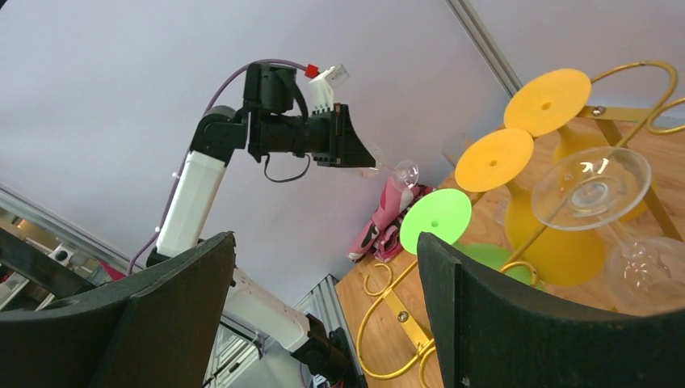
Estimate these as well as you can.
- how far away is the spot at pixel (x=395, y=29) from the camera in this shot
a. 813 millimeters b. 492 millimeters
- a.
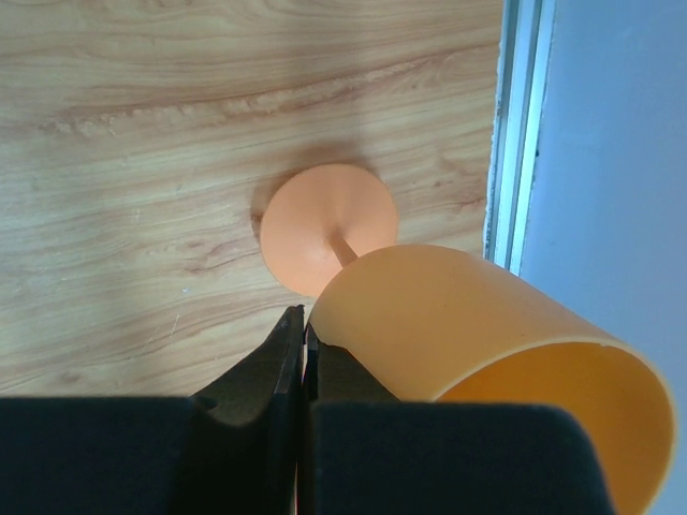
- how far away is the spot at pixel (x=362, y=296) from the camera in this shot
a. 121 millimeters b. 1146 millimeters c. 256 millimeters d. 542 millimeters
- a.
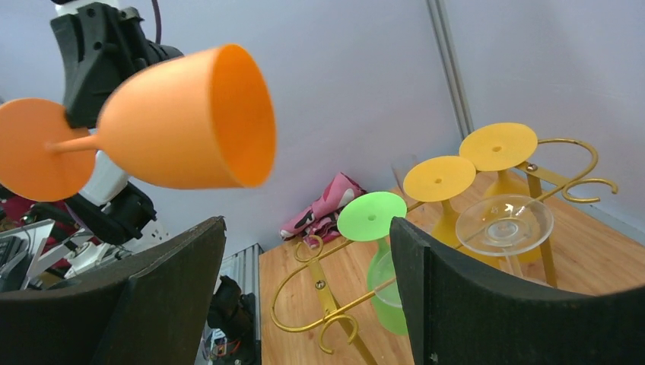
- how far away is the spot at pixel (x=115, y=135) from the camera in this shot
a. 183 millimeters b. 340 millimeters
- a.
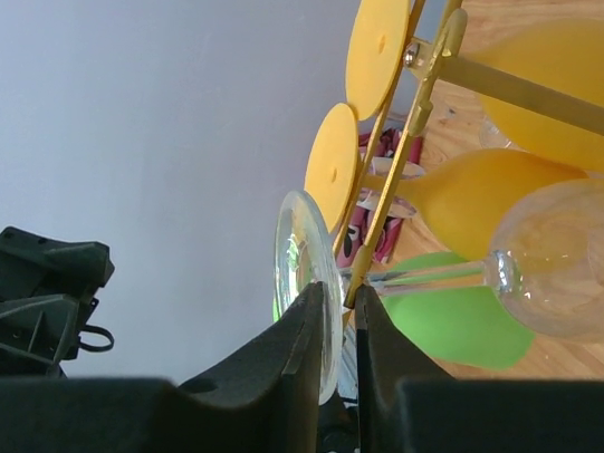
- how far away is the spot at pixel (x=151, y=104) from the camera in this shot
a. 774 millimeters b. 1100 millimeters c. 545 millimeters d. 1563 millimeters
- a.
